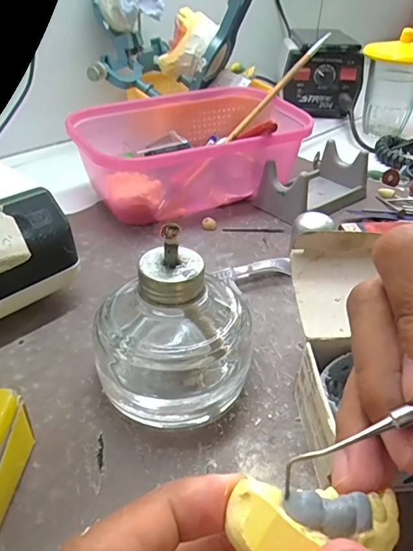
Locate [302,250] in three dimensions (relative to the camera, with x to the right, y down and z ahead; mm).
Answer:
(49, -13, 227)

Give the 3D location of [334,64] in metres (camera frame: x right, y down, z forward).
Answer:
(0.163, -0.270, 0.565)

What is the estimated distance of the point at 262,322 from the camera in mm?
263

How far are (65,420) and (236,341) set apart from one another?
8.7 centimetres

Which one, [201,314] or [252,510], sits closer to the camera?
[252,510]

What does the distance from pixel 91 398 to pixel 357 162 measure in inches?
12.07

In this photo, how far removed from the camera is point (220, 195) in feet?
1.250

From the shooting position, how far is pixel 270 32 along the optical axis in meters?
0.701

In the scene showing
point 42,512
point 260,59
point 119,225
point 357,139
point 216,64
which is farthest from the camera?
point 260,59

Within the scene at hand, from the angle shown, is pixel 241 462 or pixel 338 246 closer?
pixel 241 462

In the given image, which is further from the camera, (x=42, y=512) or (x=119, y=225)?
(x=119, y=225)

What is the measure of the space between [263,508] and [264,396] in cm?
11.4

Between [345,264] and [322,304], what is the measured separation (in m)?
0.028

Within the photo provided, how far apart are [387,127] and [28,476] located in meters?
0.561

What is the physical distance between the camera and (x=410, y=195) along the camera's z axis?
403mm

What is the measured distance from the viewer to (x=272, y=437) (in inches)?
7.85

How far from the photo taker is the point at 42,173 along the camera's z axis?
0.454m

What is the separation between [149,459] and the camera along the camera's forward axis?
189mm

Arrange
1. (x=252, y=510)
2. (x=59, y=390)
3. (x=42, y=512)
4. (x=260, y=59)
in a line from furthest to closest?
(x=260, y=59), (x=59, y=390), (x=42, y=512), (x=252, y=510)

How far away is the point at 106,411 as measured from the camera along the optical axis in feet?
0.684

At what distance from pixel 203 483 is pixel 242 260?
215 mm

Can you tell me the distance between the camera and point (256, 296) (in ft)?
0.923

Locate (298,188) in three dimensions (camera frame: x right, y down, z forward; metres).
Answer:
(0.072, -0.068, 0.345)
